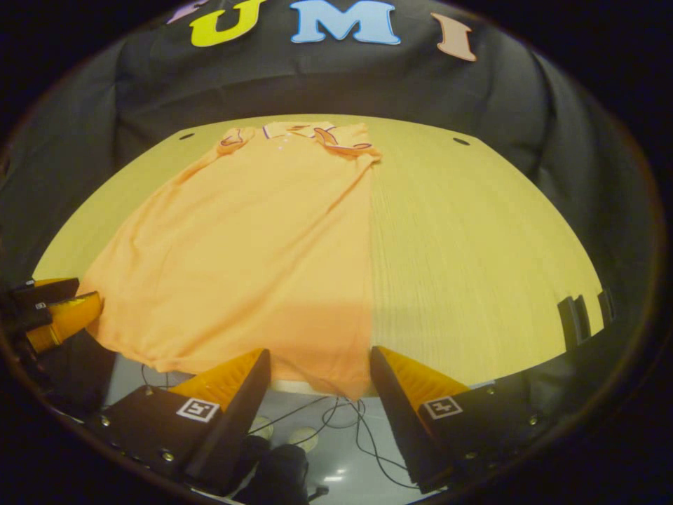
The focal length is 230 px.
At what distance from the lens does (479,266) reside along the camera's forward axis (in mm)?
203

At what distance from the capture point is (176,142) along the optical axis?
453 millimetres

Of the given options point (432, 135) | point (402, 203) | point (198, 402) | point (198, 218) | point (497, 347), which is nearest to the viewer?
point (198, 402)

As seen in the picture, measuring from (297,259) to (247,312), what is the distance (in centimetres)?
6.8

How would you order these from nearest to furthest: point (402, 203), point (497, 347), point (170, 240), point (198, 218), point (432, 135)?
point (497, 347) < point (170, 240) < point (198, 218) < point (402, 203) < point (432, 135)

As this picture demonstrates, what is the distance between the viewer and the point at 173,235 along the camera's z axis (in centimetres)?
20.2

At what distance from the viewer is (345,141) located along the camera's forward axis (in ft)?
1.20

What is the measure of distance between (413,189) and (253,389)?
0.31 meters

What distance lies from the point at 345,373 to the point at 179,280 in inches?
6.60

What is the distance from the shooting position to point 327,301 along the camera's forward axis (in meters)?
0.17

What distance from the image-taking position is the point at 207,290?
16.4cm

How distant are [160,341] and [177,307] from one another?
39mm

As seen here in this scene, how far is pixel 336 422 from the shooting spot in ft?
1.93

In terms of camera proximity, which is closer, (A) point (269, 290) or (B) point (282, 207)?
(A) point (269, 290)

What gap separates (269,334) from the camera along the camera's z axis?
0.15 metres

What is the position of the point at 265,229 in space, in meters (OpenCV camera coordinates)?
(-0.072, -0.027, 0.218)

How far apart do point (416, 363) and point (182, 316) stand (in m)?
0.18

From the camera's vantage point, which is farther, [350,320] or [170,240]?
[170,240]

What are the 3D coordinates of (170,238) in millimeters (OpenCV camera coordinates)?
(-182, -19, 198)

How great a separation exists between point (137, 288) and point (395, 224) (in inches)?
11.03

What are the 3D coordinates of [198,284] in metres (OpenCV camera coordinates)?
(-0.120, 0.031, 0.167)

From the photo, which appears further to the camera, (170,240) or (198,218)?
(198,218)

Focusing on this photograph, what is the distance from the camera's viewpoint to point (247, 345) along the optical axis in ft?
0.45
